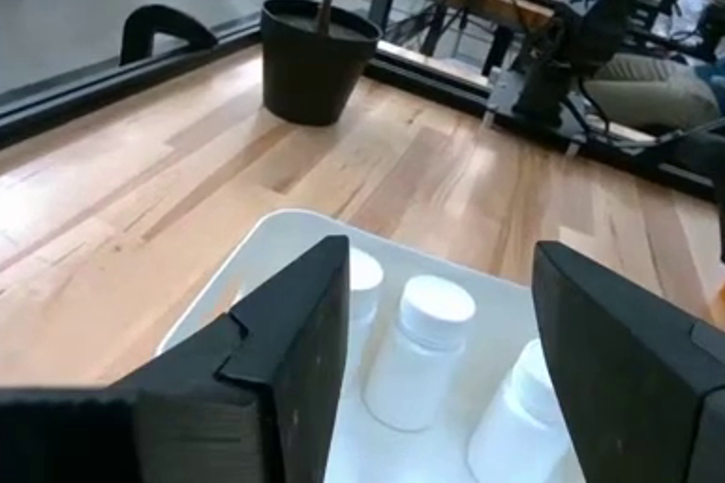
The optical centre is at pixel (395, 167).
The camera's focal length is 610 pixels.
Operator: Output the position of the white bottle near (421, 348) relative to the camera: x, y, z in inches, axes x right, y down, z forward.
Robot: (0.5, 3.4, 11.6)
